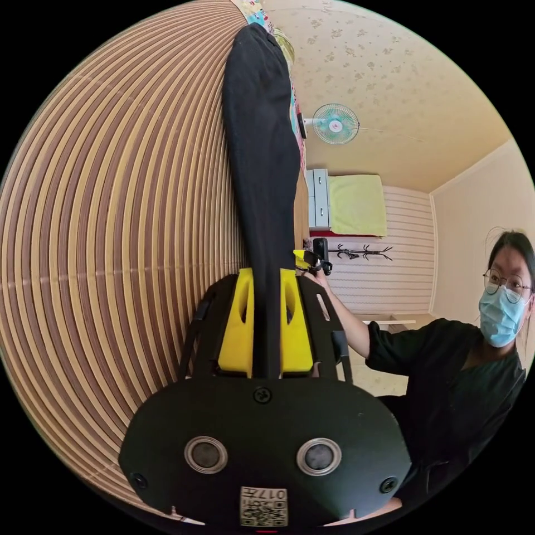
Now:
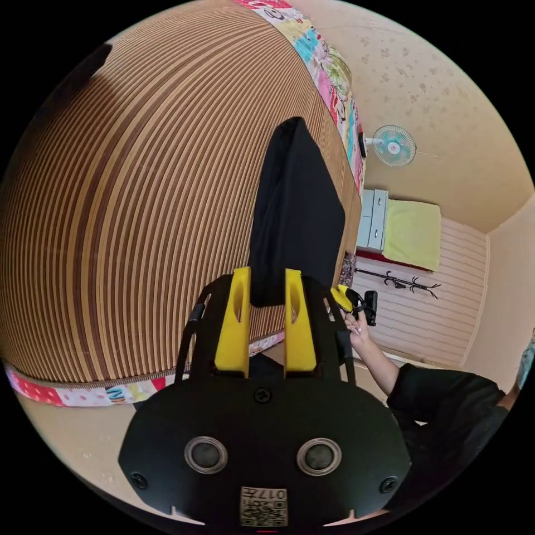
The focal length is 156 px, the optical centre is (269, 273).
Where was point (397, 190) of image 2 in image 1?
[337, 166]
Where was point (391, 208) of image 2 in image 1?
[332, 184]
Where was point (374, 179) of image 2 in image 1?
[314, 159]
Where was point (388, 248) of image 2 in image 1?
[335, 223]
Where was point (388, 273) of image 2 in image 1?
[339, 247]
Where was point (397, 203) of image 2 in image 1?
[338, 179]
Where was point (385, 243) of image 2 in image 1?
[332, 219]
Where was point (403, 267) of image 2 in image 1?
[353, 238]
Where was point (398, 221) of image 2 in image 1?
[342, 196]
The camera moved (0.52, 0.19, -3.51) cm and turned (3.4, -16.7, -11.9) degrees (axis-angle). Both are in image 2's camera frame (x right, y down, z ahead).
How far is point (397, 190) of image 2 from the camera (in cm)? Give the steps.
Match in image 1: (337, 166)
Lens distortion: too large to triangulate
Depth by eye: about 174.3 cm
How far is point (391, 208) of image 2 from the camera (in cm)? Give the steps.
Match in image 1: (332, 184)
Lens distortion: too large to triangulate
Depth by eye: about 197.7 cm
